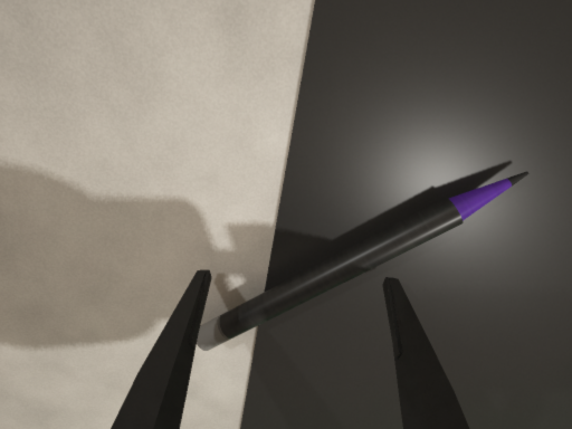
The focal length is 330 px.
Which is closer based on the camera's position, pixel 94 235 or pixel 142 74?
pixel 142 74

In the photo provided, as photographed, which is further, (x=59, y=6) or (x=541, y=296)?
(x=541, y=296)

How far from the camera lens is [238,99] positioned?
0.099m

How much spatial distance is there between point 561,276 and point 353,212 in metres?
0.090

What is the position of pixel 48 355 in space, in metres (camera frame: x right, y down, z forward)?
(-0.105, 0.063, 0.146)

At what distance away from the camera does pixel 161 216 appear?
0.381 ft

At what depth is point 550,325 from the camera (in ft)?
0.464

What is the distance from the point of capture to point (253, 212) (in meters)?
0.116

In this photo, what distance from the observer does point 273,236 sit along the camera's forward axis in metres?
0.121

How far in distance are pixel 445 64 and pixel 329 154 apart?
42 millimetres

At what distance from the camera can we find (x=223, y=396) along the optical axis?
0.160 metres

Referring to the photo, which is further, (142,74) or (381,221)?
(381,221)

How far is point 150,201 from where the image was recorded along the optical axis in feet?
0.373

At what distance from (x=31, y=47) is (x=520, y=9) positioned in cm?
13.5

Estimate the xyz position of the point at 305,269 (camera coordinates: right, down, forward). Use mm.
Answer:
(8, 21, 126)

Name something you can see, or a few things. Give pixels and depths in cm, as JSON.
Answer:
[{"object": "pen", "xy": [351, 263], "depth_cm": 11.4}]

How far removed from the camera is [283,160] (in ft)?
0.354

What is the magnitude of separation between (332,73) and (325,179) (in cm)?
3.3
